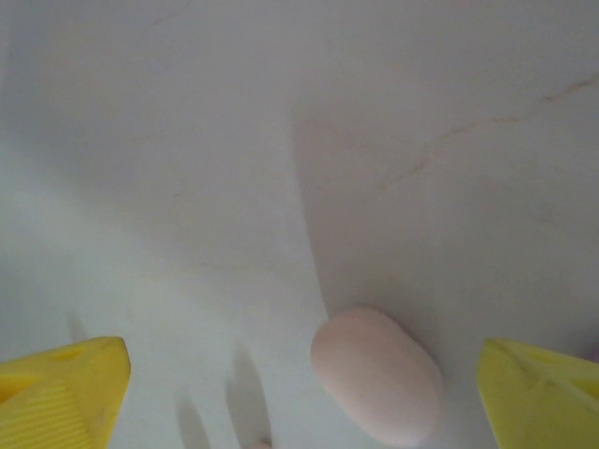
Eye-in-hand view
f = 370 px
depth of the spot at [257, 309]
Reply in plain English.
Looking through the camera, the spot at [257, 309] is about 20.3 centimeters away.

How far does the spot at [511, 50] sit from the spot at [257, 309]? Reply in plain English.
The 3D distance between the spot at [257, 309] and the spot at [511, 50] comes to 16.8 centimeters.

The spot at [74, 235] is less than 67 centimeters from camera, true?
yes

